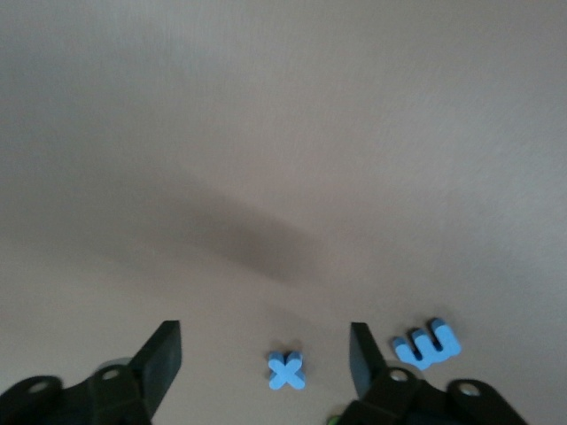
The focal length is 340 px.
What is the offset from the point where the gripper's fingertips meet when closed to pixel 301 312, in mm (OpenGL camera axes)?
(20, 0, -57)

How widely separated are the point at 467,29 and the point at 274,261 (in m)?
0.16

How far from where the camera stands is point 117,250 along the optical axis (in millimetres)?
218

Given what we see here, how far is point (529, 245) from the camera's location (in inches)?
7.91

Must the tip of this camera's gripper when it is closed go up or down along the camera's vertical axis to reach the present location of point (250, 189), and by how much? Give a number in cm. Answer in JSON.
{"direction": "up", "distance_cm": 7.8}

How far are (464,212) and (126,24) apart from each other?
214 millimetres

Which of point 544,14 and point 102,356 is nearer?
point 544,14

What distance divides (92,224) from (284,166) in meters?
0.13

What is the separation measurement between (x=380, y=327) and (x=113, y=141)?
19.9cm

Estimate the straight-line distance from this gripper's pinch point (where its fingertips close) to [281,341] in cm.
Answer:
6.7

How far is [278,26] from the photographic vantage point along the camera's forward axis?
177 mm

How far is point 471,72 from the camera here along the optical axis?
7.00 inches

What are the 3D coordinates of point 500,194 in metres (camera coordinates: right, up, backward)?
(0.122, 0.012, -0.194)

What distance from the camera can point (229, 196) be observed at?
20.4cm

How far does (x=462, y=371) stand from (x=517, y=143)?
14.9 centimetres

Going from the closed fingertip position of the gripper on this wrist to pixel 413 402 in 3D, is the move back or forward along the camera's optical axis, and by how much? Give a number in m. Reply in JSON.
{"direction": "back", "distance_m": 0.065}

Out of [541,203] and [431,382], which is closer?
[541,203]

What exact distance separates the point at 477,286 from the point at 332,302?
0.09m

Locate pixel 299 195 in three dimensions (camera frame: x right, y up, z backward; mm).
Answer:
(7, 12, -201)

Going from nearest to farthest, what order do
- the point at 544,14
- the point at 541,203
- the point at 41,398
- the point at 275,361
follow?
1. the point at 41,398
2. the point at 544,14
3. the point at 541,203
4. the point at 275,361

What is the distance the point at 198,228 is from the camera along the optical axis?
21.0 cm

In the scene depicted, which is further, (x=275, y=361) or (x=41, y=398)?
(x=275, y=361)

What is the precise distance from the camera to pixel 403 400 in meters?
0.10

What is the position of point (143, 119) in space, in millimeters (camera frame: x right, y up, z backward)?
(-82, 55, -194)

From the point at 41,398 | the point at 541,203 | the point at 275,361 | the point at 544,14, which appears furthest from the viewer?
the point at 275,361

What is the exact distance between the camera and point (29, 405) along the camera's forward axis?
0.09 meters

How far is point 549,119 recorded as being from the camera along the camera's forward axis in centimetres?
18.2
